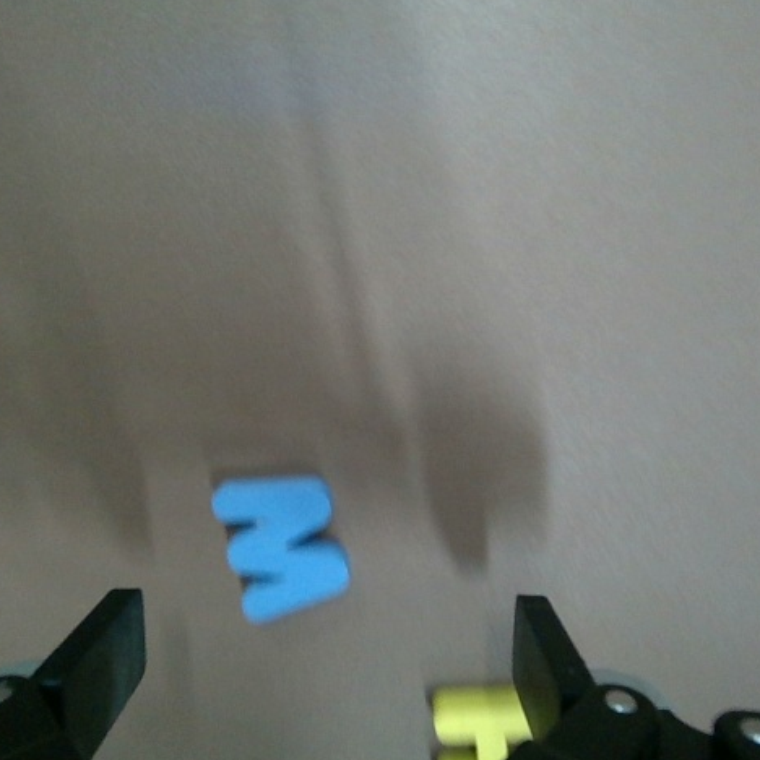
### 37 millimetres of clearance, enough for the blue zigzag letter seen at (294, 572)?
Yes

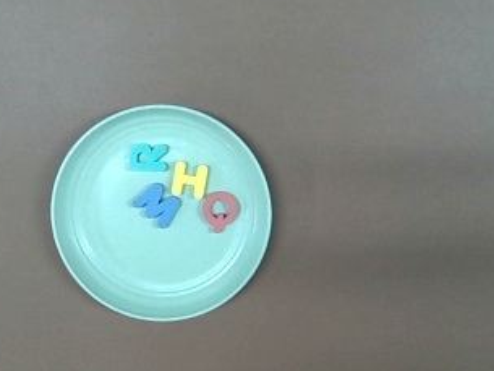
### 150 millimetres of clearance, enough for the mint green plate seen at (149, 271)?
No

